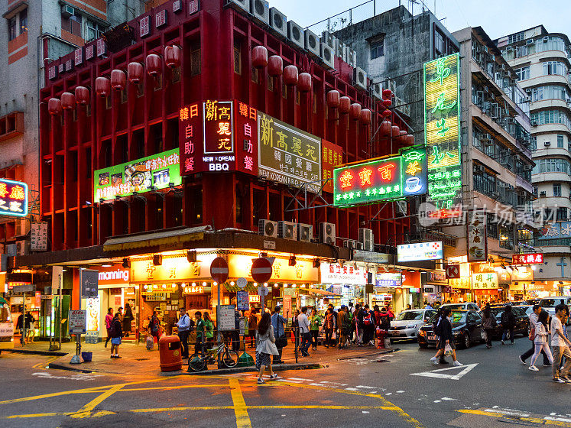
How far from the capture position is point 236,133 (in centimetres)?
2271

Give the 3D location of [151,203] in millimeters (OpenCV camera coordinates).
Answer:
(-6199, -478, 25868)

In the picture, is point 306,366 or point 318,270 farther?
point 318,270

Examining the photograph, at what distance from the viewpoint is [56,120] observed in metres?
30.8

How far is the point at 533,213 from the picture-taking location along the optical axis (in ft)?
196

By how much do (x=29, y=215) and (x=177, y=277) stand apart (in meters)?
11.7

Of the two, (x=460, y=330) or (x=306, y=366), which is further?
(x=460, y=330)

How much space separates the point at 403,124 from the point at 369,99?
5.29m

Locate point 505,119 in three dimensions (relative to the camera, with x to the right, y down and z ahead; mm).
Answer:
(20620, -8844, 52504)

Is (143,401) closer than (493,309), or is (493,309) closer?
(143,401)

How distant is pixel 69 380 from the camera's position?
49.1 feet

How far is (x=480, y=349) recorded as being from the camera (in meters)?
22.0

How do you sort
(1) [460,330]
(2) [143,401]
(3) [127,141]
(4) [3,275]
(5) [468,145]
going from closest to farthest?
1. (2) [143,401]
2. (1) [460,330]
3. (3) [127,141]
4. (4) [3,275]
5. (5) [468,145]

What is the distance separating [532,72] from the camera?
7596 cm

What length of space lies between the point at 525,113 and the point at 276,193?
144 ft

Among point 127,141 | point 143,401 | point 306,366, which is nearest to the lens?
point 143,401

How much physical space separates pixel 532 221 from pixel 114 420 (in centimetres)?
5521

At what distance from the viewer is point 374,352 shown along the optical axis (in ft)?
72.7

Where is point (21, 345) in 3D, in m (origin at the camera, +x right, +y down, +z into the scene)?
(-12.76, 6.38, 26.97)

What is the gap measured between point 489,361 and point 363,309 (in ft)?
26.1

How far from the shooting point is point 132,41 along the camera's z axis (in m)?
27.5

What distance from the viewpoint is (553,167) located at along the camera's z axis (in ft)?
244

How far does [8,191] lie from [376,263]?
19468 mm
